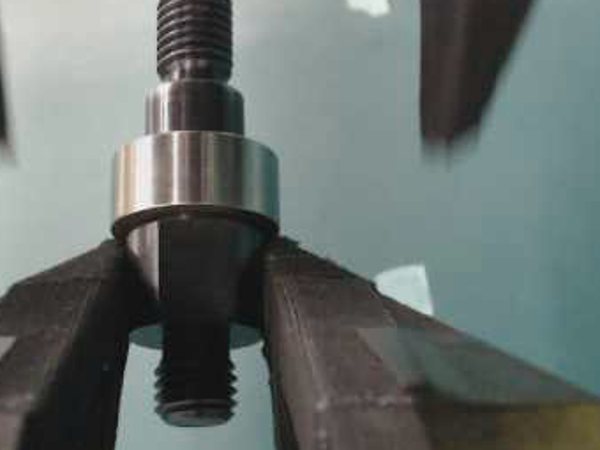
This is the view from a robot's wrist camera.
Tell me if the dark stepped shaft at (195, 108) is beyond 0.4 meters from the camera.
no

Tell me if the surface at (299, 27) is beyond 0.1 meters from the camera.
yes

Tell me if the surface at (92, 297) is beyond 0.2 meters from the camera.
no

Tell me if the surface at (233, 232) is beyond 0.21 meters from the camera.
no

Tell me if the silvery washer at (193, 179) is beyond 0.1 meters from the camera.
yes

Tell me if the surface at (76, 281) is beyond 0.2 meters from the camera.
no

